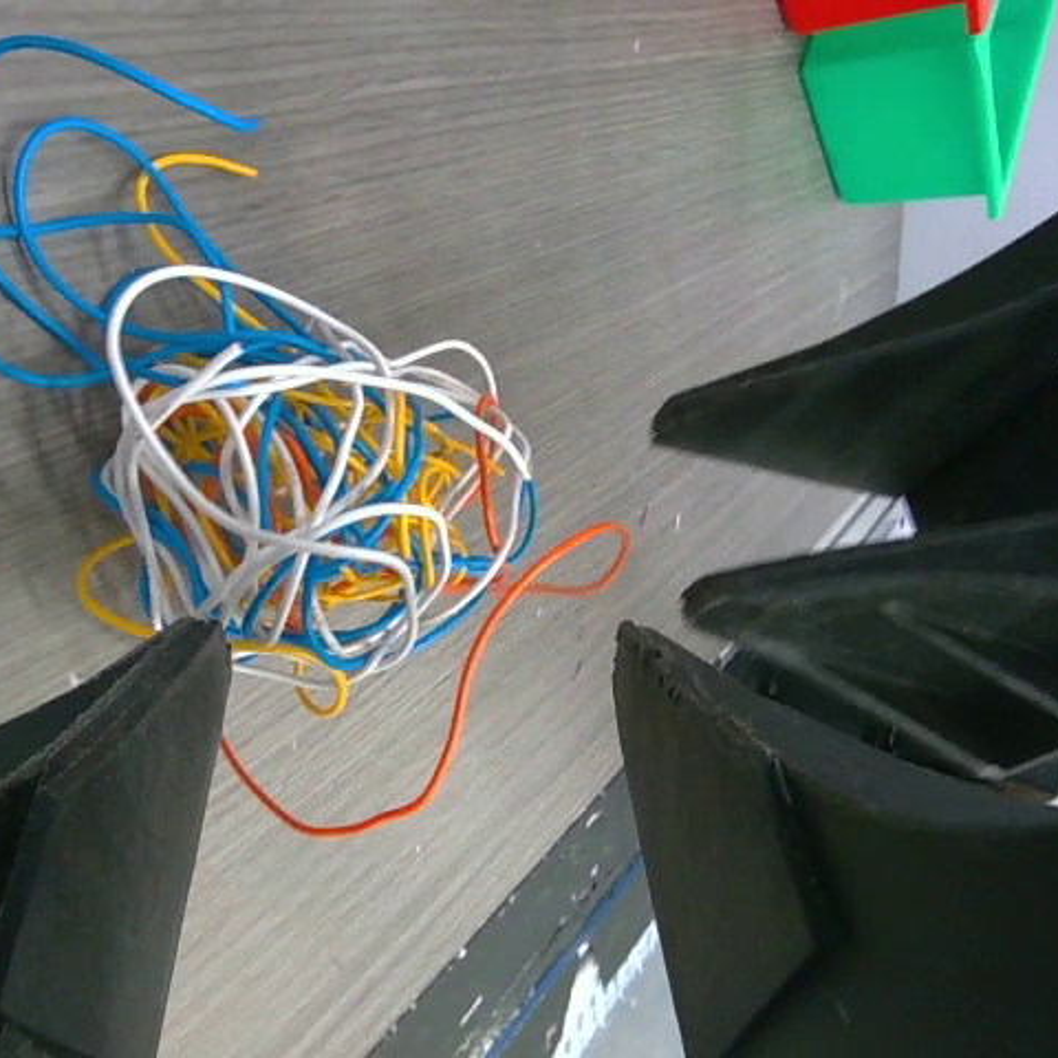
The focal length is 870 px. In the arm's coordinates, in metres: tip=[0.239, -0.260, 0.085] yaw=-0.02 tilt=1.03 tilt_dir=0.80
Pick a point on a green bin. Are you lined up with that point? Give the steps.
Green bin: at (922, 100)
Where the gripper would land if lowered vertically: (177, 572)
Error right in the image ≈ 0.369 m
Error up in the image ≈ 0.167 m
Image right, in the arm's axes = (cos(yaw), sin(yaw)) = (cos(-0.02), sin(-0.02)) = (1.000, -0.020)
Image up, in the arm's axes = (-sin(yaw), cos(yaw)) = (0.020, 1.000)
Move = error right · image right + error up · image up = 0.369 · (1.000, -0.020) + 0.167 · (0.020, 1.000) = (0.372, 0.160) m
New position = tip + move = (0.239, -0.260) + (0.372, 0.160) = (0.611, -0.100) m
Length of the move = √(0.372² + 0.160²) = 0.405 m
Lined up (within 0.02 m)? 0.405 ≥ 0.02, so no
